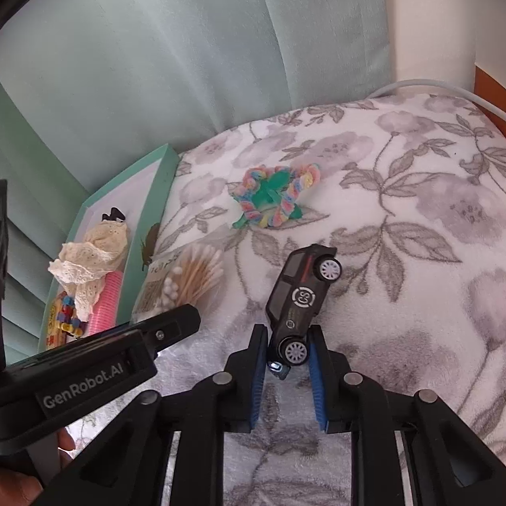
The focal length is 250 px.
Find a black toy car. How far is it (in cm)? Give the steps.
Position in the image: (309, 271)
Opposite edges: (271, 370), (321, 245)
Size in pixels = sqrt((321 - 271)^2 + (370 - 245)^2) = 135 px
Real size: about 6.7 cm
Distance = focal length * real size / size in pixels = 250 * 6.7 / 135 = 12.4 cm
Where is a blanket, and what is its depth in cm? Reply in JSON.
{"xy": [461, 294], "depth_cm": 11.8}
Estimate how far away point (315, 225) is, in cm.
17.5
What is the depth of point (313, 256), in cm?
12.2
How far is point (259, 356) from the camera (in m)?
0.096
